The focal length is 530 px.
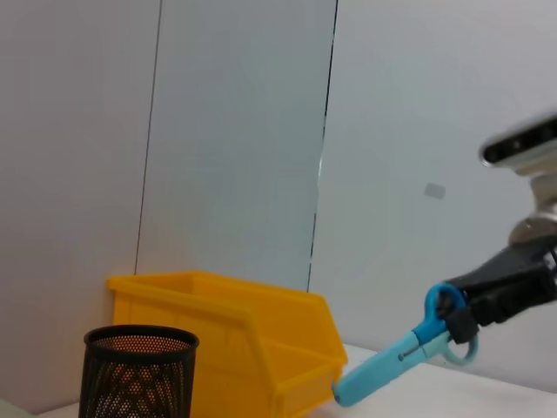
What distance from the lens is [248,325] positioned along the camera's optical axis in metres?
0.454

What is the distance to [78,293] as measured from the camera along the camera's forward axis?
0.522m

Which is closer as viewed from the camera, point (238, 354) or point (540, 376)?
point (238, 354)

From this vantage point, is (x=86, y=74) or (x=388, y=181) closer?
(x=86, y=74)

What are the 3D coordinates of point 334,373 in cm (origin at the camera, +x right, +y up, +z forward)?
(6.2, -16.2, 53.1)

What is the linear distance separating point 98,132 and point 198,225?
0.186m

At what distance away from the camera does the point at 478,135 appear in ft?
2.623

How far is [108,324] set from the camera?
55.7 cm

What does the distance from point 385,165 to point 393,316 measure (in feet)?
0.795

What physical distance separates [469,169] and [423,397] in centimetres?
34.8

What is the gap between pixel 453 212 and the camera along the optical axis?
0.810 metres

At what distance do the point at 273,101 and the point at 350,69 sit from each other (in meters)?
0.195

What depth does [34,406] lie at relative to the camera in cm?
49.1

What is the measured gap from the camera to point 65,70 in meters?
0.489

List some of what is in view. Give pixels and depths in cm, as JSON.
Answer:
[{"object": "pale grey wall", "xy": [234, 131], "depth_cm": 70.6}]

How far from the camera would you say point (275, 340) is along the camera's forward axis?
23.11 inches

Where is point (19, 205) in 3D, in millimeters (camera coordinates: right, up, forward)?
(-219, 5, 462)

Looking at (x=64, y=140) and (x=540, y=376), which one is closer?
(x=64, y=140)
